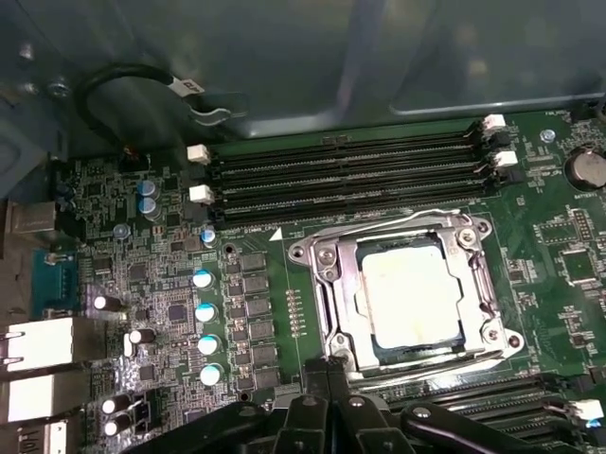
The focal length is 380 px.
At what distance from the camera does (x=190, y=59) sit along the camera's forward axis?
0.141 meters

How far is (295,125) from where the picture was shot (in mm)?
195

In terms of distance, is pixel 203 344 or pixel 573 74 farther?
pixel 573 74

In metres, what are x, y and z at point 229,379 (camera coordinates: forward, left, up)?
(0.164, 0.031, -0.065)

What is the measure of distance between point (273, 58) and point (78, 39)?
67 mm

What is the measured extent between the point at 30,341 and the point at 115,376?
1.53 inches

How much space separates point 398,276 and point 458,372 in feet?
0.165

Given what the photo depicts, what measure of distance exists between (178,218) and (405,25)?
12.8 cm

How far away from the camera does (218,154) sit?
0.184 m

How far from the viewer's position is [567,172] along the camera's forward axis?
0.199 m

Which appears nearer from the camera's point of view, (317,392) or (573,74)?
(317,392)

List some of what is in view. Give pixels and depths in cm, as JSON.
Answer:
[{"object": "cpu", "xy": [414, 296], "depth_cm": 17.0}, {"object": "motherboard", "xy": [143, 285], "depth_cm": 17.2}]

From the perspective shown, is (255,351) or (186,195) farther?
(186,195)

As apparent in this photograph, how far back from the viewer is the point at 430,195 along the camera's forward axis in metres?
0.190

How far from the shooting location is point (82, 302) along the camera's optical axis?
0.551 ft

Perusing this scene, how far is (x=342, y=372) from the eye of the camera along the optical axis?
0.139m

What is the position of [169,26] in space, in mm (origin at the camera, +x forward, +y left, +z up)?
(124, 44, 69)

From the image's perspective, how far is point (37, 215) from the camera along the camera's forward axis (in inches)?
6.00
